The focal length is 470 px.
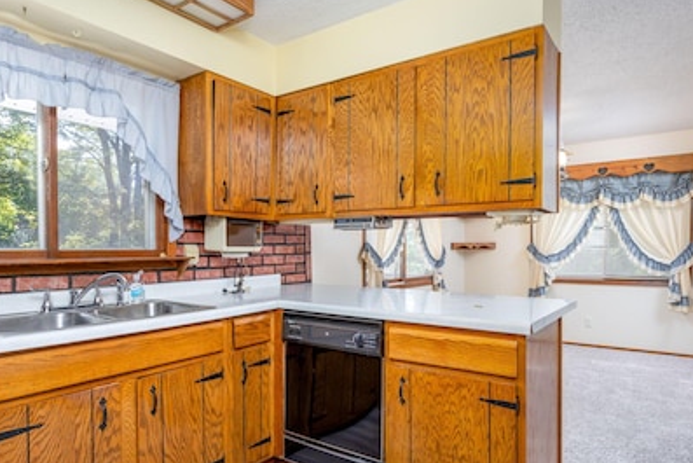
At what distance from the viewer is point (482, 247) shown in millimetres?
5946

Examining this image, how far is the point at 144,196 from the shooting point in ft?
8.83

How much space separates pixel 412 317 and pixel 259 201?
1338mm

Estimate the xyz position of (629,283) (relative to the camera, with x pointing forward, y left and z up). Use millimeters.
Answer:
(4948, -3086, -578)

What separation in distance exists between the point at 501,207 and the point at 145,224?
6.31ft

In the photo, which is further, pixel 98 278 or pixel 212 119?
pixel 212 119

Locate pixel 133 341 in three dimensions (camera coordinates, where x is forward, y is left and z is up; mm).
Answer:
(1879, 837, -439)

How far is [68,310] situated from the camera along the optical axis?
2.19 m

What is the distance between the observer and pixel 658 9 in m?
2.51

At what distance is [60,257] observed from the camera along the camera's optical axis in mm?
2313

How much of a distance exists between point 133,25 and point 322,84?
3.29ft

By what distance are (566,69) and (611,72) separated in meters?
0.35

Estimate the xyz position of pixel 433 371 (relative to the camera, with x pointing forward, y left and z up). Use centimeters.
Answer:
(193, -37, -59)

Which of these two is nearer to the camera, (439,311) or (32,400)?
(32,400)

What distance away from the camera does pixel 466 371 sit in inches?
72.4

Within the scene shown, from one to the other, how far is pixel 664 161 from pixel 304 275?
154 inches

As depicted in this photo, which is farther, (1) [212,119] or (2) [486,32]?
(1) [212,119]

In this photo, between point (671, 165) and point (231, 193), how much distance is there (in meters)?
4.43

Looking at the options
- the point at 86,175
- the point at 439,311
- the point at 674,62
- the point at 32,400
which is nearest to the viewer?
the point at 32,400

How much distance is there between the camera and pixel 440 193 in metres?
2.34

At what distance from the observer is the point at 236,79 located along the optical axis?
111 inches

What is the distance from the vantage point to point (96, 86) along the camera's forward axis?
2.40 meters

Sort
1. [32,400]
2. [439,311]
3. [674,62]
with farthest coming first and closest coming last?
[674,62]
[439,311]
[32,400]
